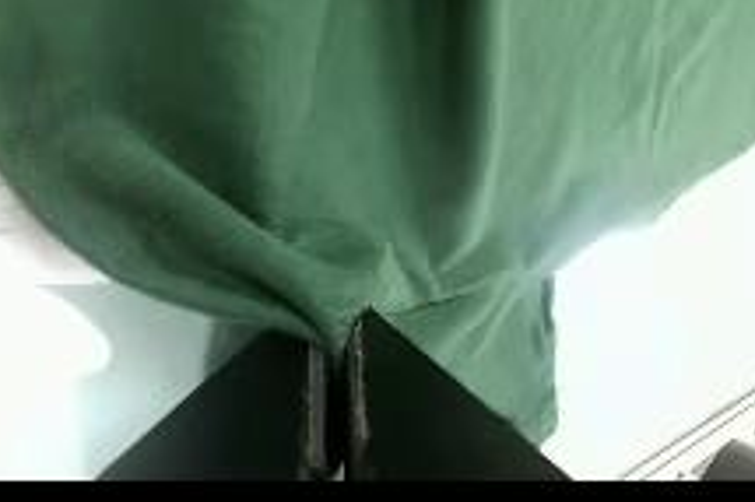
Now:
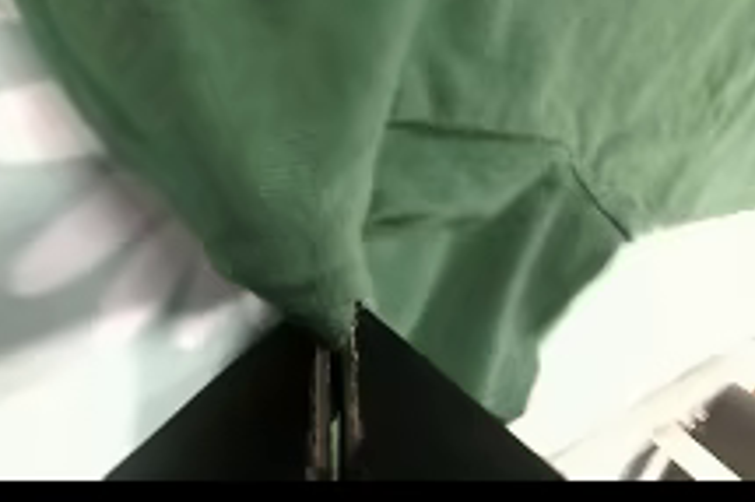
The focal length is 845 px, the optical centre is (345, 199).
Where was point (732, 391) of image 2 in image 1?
[729, 450]
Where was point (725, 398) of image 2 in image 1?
[721, 458]
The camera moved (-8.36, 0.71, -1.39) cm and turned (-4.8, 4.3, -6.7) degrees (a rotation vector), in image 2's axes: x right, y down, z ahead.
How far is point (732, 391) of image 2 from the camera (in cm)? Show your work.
Match in image 1: (729, 450)
Lens distortion: small
With the camera's turn undone = (729, 450) rotated by (4.8, -4.3, 6.7) degrees = (622, 406)
Parallax in x = 622 − 732 = -110 px
Pixels from centre = 622 − 345 = 277 px
Depth = (focal length × move right − pixels from centre × move ahead) / parallax = (845 × (-8.36) − 277 × (-1.39)) / (-110) = (-7064.2 − (-385.03)) / (-110) = -6679.17 / (-110) = 60.7 cm
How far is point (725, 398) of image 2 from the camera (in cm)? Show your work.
Match in image 1: (721, 458)
Lens distortion: small
With the camera's turn undone = (721, 458) rotated by (4.8, -4.3, 6.7) degrees = (613, 412)
Parallax in x = 613 − 725 = -112 px
Pixels from centre = 613 − 345 = 268 px
Depth = (focal length × move right − pixels from centre × move ahead) / parallax = (845 × (-8.36) − 268 × (-1.39)) / (-112) = (-7064.2 − (-372.52)) / (-112) = -6691.68 / (-112) = 59.7 cm
